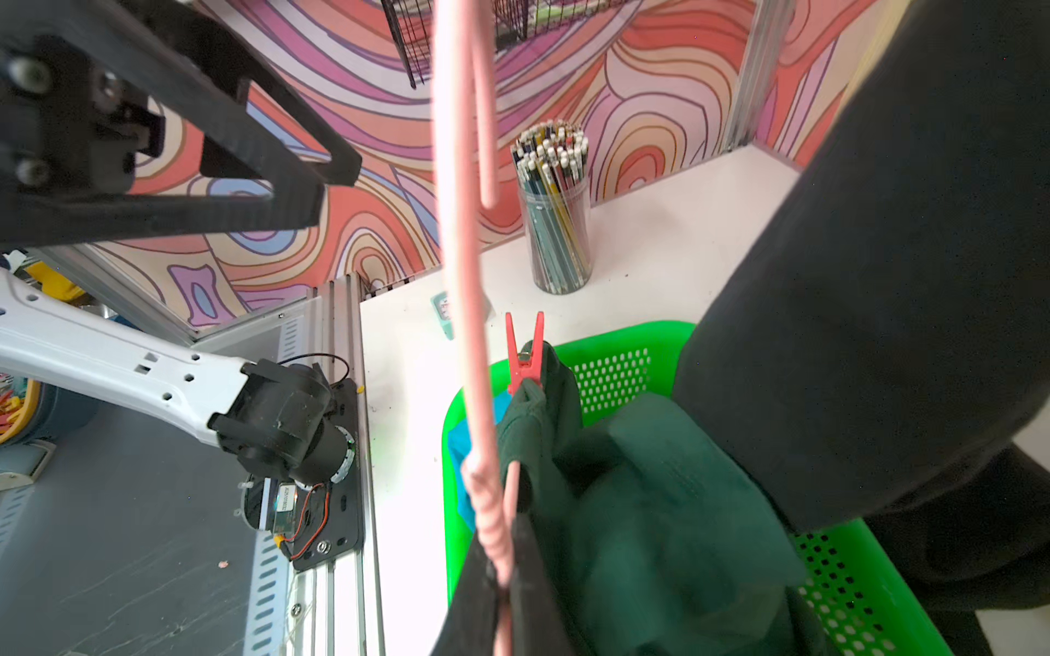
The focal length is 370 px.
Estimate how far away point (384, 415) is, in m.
0.460
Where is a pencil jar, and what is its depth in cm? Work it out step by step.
Position in the image: (555, 215)
Endpoints: (529, 241), (587, 233)
Span in pixels = sqrt((587 - 529)**2 + (241 - 233)**2) = 59 px
Actual span ~ 7.3 cm
Depth = focal length * actual span / span in pixels = 370 * 7.3 / 59 = 45.8 cm
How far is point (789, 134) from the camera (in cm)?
59.7
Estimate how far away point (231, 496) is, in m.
0.432
